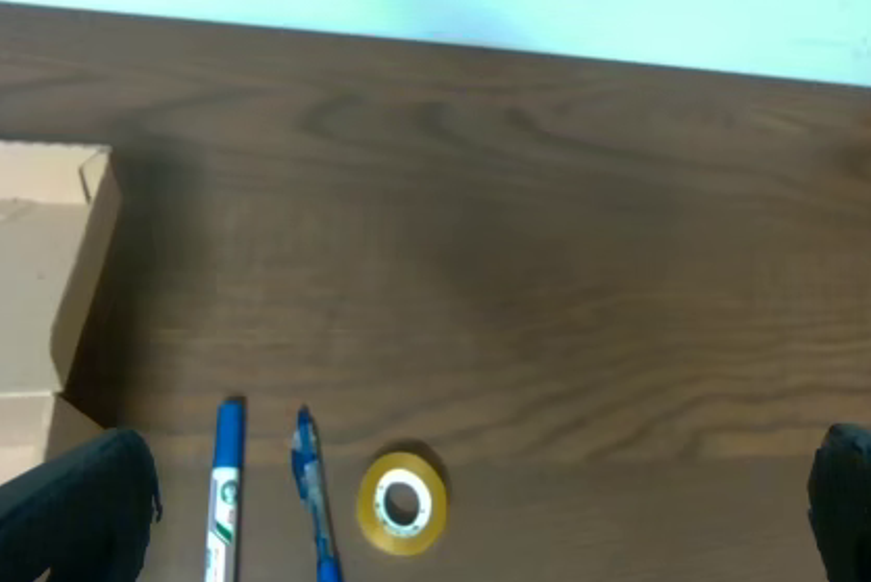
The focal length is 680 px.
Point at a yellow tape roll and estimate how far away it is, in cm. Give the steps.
Location: (403, 530)
Opposite edges: (402, 451), (402, 553)
Apparent span = 553 - 451 = 102 px
True span ≈ 5.8 cm
Depth = focal length · true span / apparent span = 680 · 5.8 / 102 = 38.7 cm
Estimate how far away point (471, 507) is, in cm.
42.3
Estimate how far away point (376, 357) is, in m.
0.46
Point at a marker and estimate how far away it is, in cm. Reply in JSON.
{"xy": [226, 474], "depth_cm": 39.4}
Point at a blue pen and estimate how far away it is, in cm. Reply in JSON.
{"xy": [305, 455], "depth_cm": 41.5}
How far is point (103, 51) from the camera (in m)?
0.52
